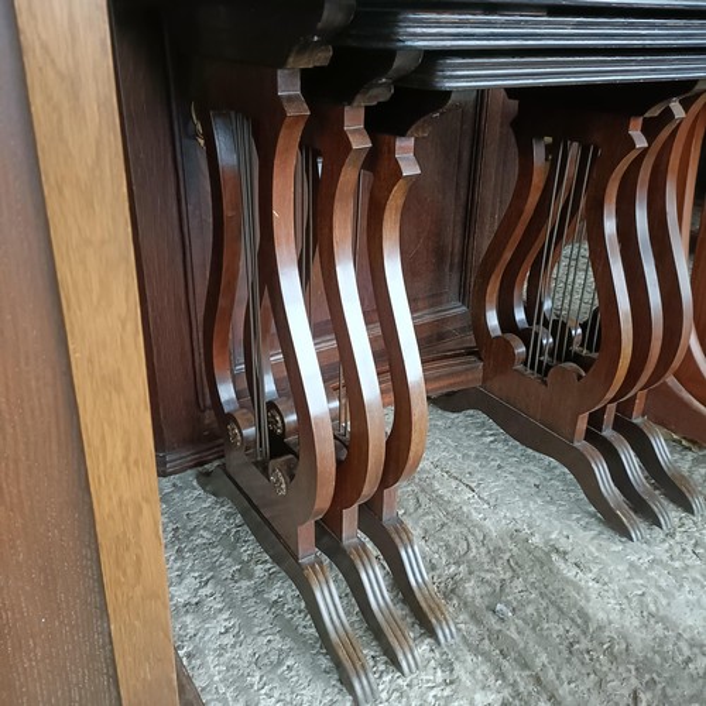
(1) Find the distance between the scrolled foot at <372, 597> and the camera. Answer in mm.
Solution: 822
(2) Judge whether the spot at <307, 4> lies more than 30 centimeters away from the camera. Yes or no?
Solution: yes
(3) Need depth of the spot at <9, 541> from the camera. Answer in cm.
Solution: 59.6
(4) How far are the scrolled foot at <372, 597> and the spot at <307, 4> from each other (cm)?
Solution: 42.5
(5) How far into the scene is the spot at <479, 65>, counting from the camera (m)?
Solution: 0.685
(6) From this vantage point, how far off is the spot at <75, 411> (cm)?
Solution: 58.9
